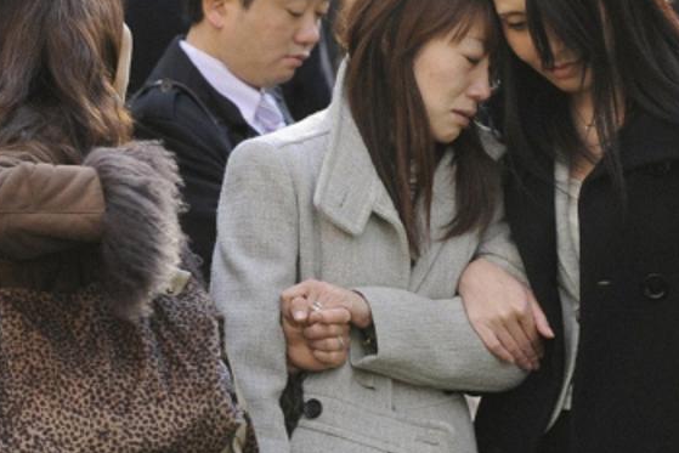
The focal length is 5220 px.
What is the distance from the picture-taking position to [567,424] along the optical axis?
823 centimetres

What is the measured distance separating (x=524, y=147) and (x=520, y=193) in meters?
0.07

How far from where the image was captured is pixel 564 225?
8.31 meters

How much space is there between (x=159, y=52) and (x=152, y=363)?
244 inches

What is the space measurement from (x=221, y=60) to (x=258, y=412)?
7.25 ft

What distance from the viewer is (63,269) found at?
7.82 m

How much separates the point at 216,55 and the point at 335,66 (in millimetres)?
3819

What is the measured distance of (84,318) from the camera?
7886 mm

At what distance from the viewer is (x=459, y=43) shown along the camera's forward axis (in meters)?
8.21

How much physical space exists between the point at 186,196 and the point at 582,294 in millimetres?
1827

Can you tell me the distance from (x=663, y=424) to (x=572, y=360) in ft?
0.83

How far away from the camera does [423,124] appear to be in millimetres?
8322

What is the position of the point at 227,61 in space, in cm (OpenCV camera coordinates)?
(-22, -32, 1025)

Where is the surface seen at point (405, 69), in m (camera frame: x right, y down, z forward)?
(0.10, -0.25, 8.28)

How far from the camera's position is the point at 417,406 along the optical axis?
27.3ft

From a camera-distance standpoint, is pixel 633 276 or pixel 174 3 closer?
pixel 633 276

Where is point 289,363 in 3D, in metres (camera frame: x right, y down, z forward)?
(-0.08, 0.22, 8.25)

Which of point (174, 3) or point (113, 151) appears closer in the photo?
point (113, 151)

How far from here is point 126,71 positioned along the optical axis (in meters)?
8.47

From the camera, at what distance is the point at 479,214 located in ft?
27.5

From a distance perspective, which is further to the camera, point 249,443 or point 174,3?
point 174,3
